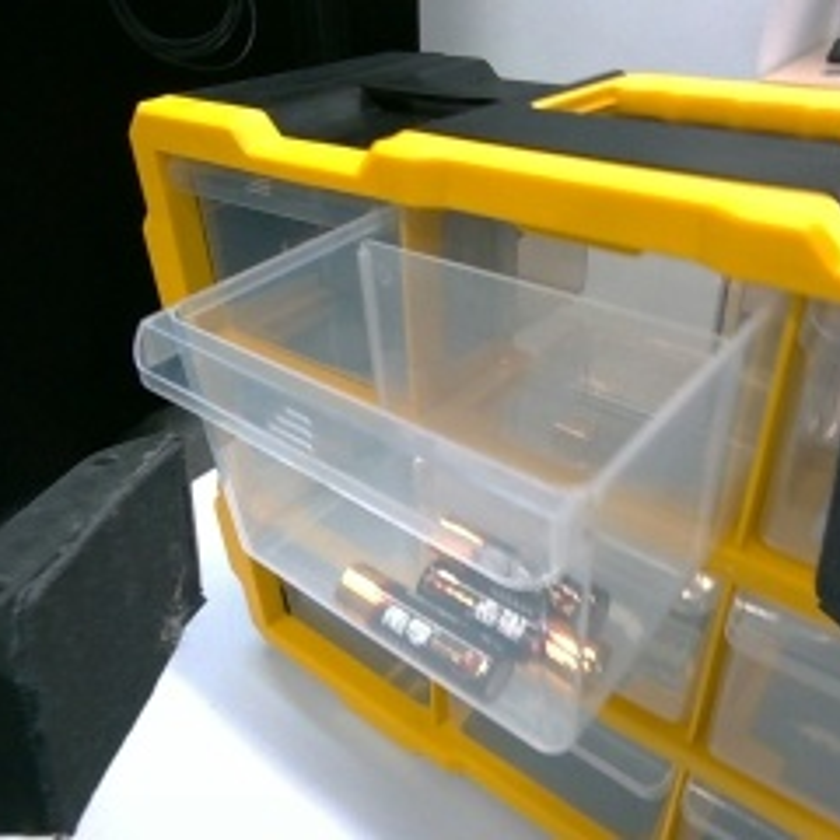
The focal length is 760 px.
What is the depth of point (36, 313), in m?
1.31
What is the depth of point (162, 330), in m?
0.17
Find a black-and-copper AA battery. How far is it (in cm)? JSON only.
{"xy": [376, 600], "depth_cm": 18.7}
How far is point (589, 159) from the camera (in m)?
0.20
